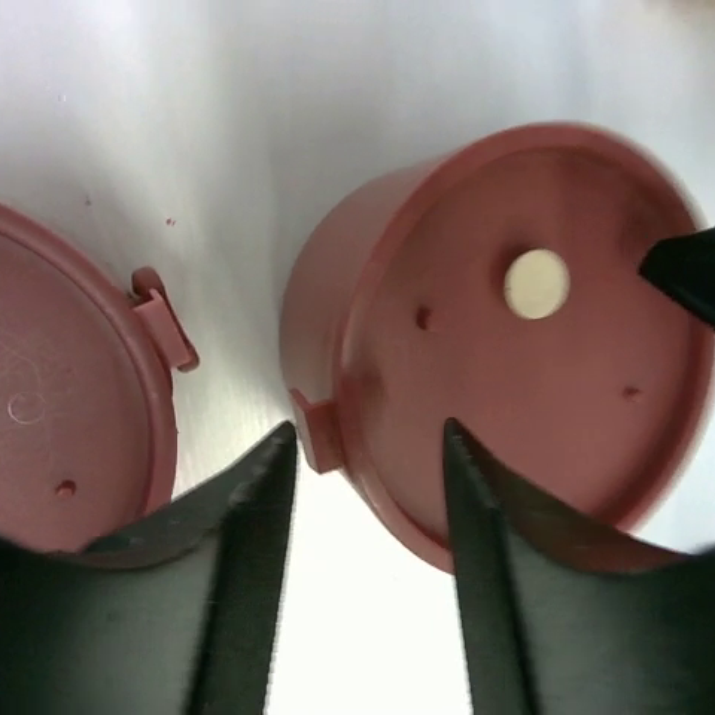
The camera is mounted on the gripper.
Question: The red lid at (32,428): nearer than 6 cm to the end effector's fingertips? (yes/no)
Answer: No.

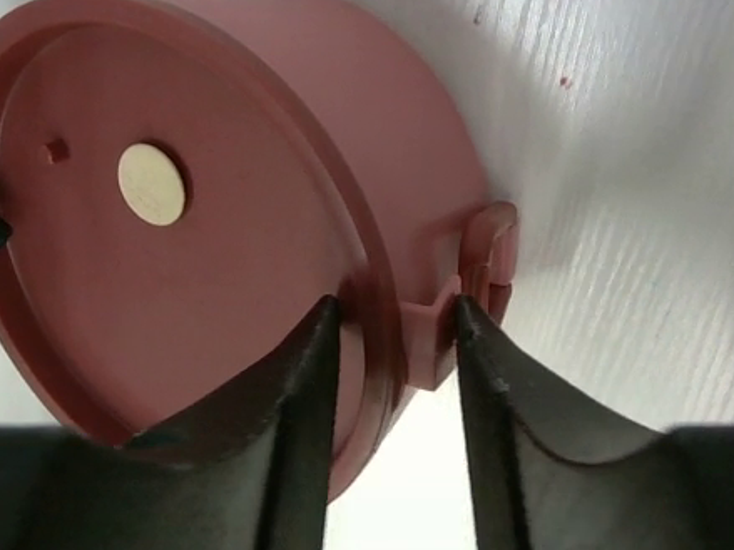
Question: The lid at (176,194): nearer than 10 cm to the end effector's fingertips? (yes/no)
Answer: Yes.

